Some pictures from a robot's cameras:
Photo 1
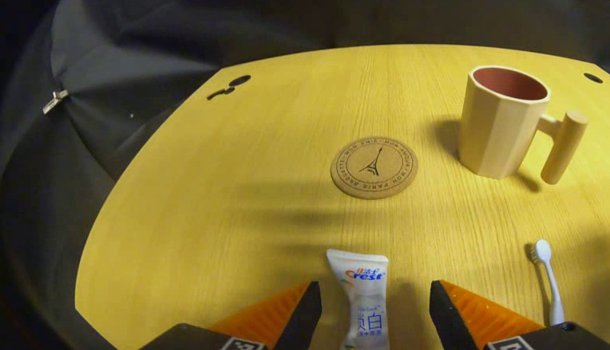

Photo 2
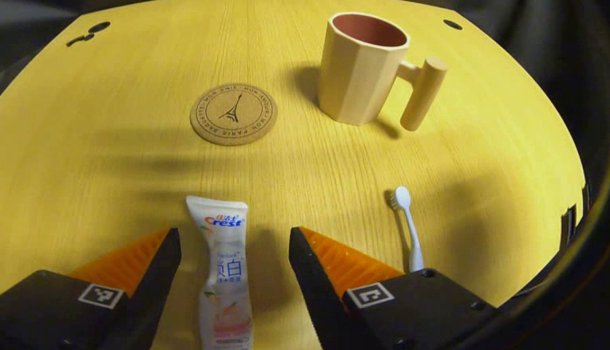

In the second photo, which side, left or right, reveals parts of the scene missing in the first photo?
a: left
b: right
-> b
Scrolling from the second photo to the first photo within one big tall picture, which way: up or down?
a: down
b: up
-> b
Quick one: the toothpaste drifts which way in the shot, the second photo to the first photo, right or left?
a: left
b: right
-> b
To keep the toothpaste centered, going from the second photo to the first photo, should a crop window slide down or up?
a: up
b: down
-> b
